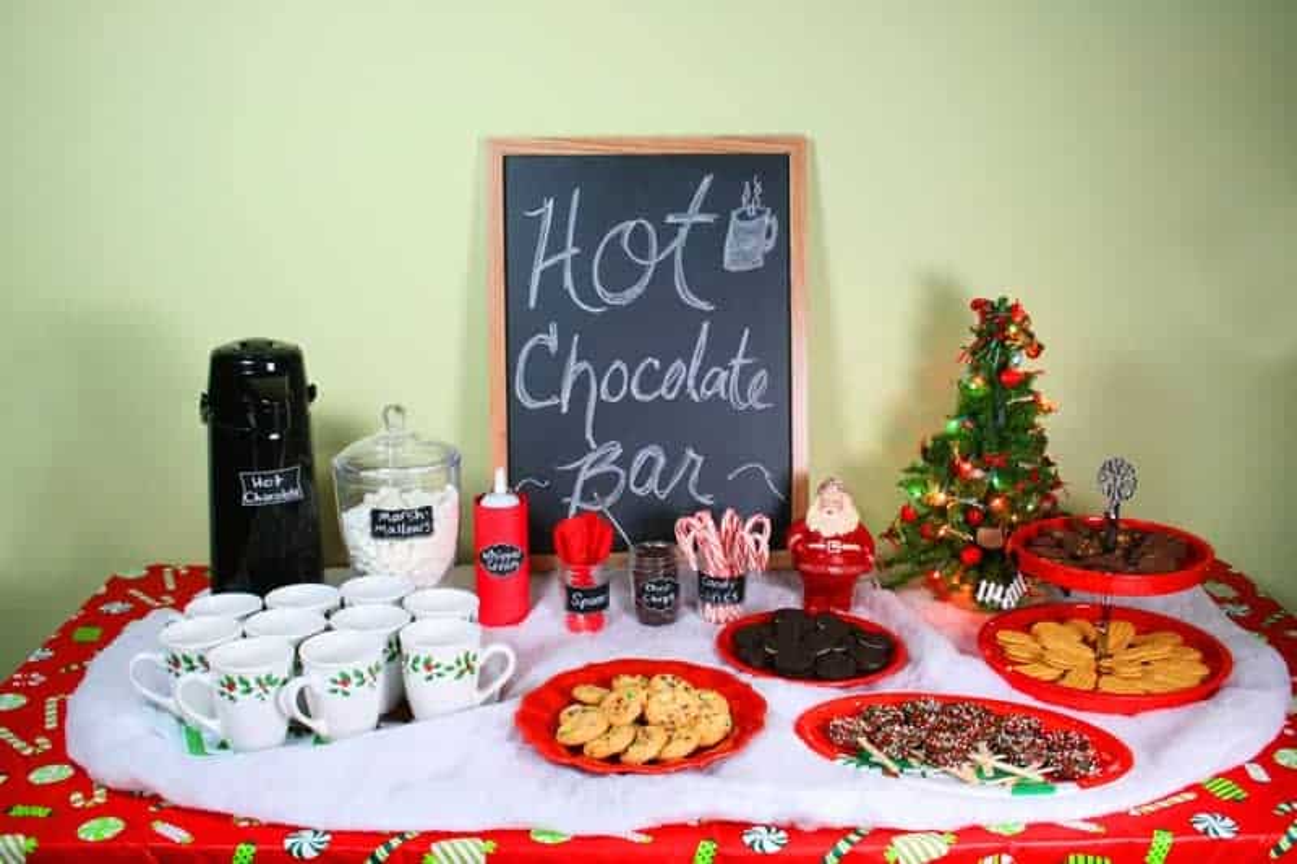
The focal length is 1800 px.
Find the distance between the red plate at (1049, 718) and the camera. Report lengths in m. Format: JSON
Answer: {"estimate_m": 2.04}
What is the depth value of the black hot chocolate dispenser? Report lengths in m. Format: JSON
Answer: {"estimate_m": 2.24}
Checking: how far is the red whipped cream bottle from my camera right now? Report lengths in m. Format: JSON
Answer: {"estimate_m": 2.30}
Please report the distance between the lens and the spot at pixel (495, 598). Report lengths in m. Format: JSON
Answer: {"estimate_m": 2.32}
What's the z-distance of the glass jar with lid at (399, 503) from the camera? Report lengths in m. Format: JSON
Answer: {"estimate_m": 2.31}
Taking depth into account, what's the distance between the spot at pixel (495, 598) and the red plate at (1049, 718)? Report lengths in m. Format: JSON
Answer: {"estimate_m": 0.71}
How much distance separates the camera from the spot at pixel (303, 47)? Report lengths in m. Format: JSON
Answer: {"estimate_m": 2.42}
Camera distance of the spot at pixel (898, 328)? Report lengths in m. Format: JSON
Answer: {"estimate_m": 2.52}
